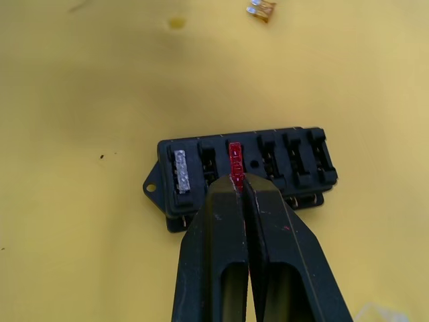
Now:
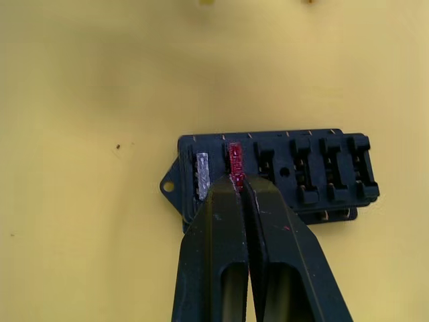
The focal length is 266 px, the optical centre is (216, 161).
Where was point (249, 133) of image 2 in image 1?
[221, 135]
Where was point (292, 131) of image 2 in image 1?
[259, 131]
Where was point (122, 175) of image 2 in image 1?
[107, 181]
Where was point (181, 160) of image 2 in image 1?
[162, 162]
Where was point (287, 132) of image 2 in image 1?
[255, 131]
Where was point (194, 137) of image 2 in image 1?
[171, 140]
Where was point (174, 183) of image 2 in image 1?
[156, 183]
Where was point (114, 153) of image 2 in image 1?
[98, 163]
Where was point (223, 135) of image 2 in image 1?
[198, 137]
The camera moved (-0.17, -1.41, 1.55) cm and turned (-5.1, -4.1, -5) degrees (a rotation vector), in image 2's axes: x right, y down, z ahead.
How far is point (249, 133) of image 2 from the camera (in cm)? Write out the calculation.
Same point in image 1: (221, 135)
Lens distortion: small
Without the rotation = (221, 135) rotated by (5.1, 4.1, 5) degrees = (244, 112)
Parallax in y = 112 - 133 = -21 px
Pixels from centre = 112 - 161 = -49 px
Depth = (focal length × move down - pixels from centre × move ahead) / parallax = (266 × (-1.41) - (-49) × 1.55) / (-21) = (-375.06 - (-75.95)) / (-21) = -299.11 / (-21) = 14.2 cm
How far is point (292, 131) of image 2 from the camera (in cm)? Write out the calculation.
Same point in image 1: (259, 131)
Lens distortion: small
Without the rotation = (259, 131) rotated by (5.1, 4.1, 5) degrees = (283, 111)
Parallax in y = 111 - 131 = -20 px
Pixels from centre = 111 - 161 = -50 px
Depth = (focal length × move down - pixels from centre × move ahead) / parallax = (266 × (-1.41) - (-50) × 1.55) / (-20) = (-375.06 - (-77.5)) / (-20) = -297.56 / (-20) = 14.9 cm
